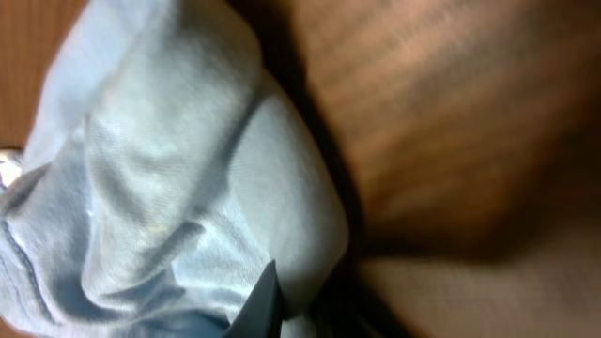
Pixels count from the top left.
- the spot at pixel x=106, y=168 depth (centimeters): 10.5
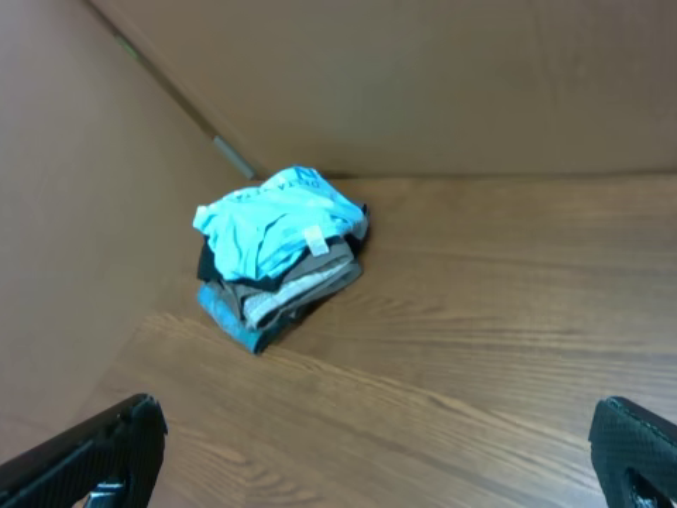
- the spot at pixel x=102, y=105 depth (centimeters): 90.7
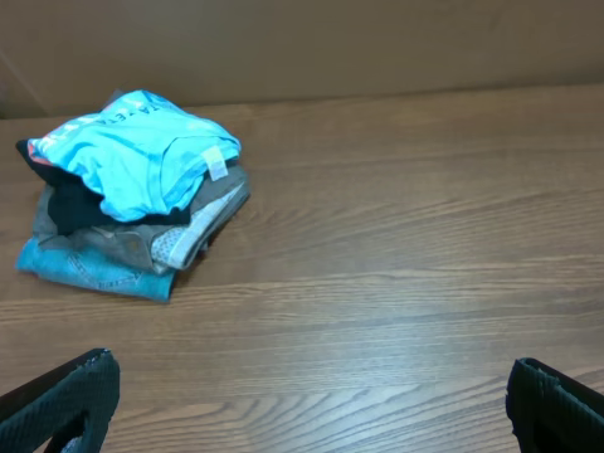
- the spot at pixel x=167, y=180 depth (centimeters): 55.1
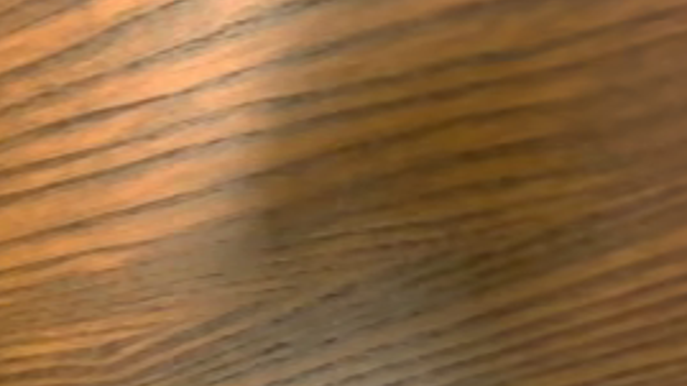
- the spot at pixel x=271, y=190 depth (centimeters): 17.7
